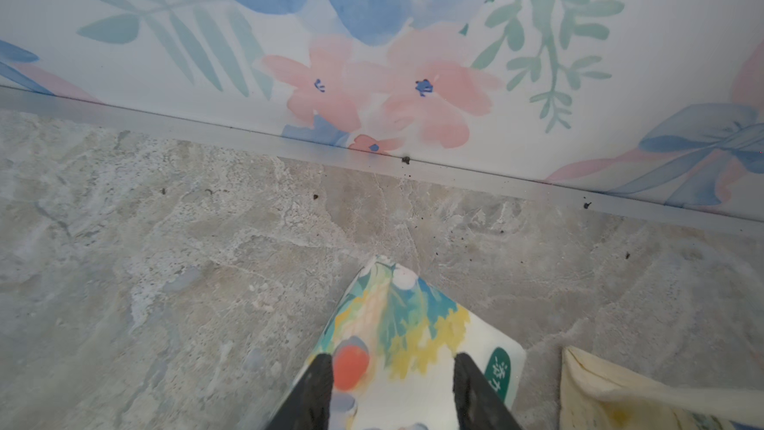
### sideways offset the bright flowery pack at (403, 317) vs gripper
Right by 0.4 cm.

### how far in front of the tool tip is the bright flowery pack at (403, 317), along the approach
Around 3.0 cm.

